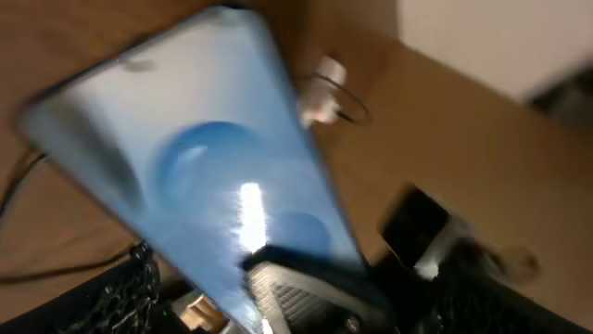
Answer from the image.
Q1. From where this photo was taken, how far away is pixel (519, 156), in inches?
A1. 30.9 inches

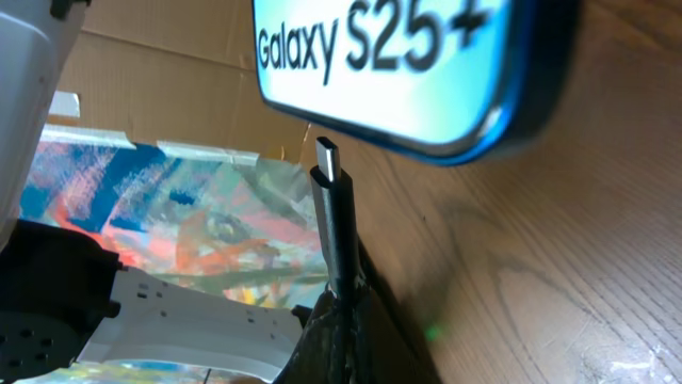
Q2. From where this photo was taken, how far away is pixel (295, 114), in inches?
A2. 2.8 inches

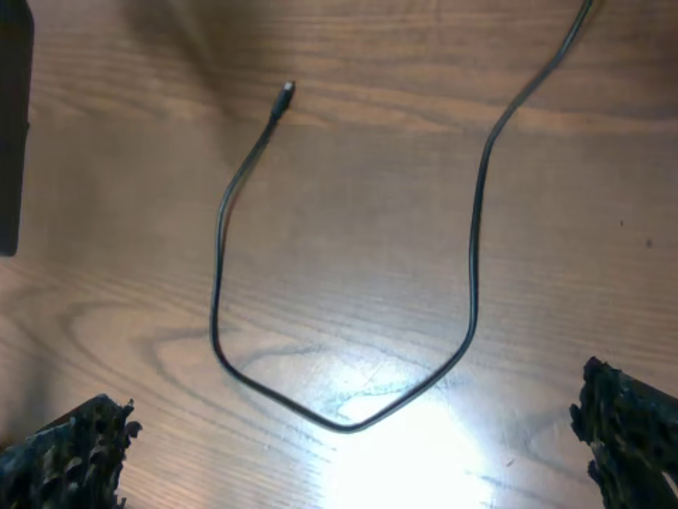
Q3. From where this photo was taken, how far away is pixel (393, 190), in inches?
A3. 13.9 inches

